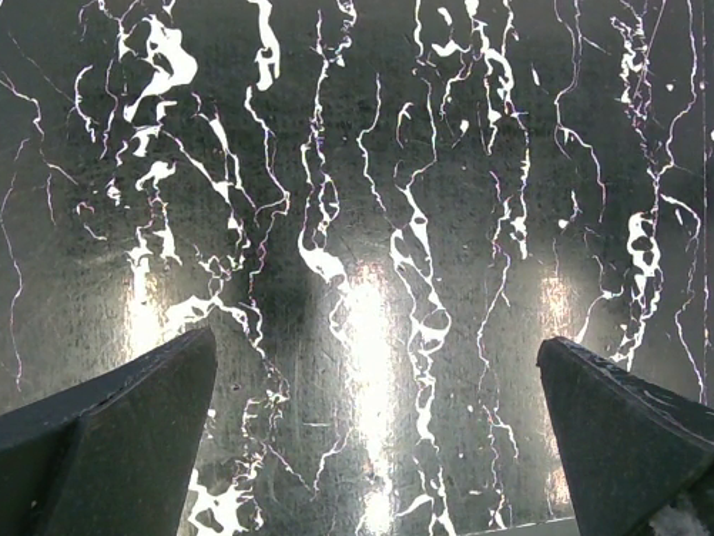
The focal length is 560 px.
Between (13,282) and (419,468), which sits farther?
(419,468)

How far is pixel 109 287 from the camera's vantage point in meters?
0.305

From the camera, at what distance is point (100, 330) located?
304mm

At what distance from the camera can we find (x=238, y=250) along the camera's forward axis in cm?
31.7

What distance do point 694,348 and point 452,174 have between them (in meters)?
0.215

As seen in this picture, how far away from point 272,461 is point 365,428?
57 mm

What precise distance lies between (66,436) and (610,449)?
85 mm

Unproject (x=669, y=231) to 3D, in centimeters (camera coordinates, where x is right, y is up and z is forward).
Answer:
(21.5, 2.5, 37.0)

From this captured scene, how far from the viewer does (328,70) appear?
1.070ft

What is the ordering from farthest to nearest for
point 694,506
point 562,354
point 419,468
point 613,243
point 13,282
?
point 613,243 → point 419,468 → point 13,282 → point 562,354 → point 694,506

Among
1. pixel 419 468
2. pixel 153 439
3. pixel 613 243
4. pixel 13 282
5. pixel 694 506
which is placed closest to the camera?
pixel 694 506

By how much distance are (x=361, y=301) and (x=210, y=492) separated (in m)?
0.138

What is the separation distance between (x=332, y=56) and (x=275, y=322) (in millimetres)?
158

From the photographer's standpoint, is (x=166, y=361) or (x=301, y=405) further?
(x=301, y=405)

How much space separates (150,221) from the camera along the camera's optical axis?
12.15 inches

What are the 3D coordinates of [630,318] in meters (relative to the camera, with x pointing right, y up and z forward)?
(0.186, -0.034, 0.365)

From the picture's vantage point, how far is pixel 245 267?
0.318 meters

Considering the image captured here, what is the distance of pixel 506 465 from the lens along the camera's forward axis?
1.144 feet

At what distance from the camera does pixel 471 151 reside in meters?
0.343

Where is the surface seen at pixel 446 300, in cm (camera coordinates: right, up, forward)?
(5.6, -2.0, 34.0)

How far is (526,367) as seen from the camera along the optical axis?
351mm

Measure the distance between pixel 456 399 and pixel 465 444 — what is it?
2.9 centimetres
